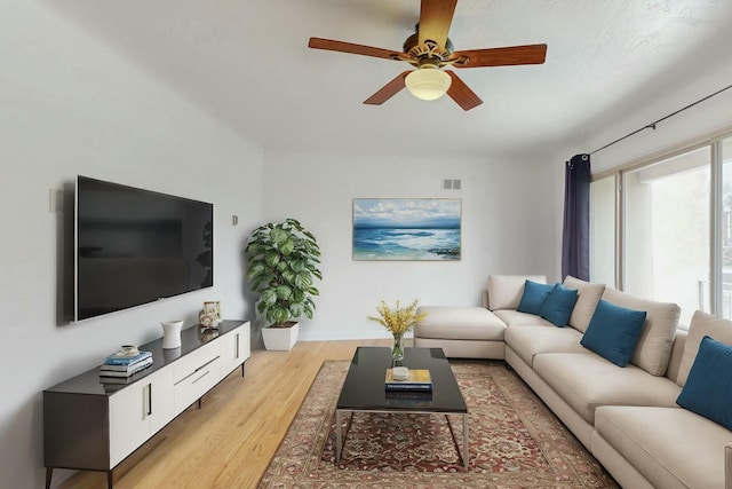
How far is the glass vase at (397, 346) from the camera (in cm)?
265.0
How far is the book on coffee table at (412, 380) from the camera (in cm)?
226.4
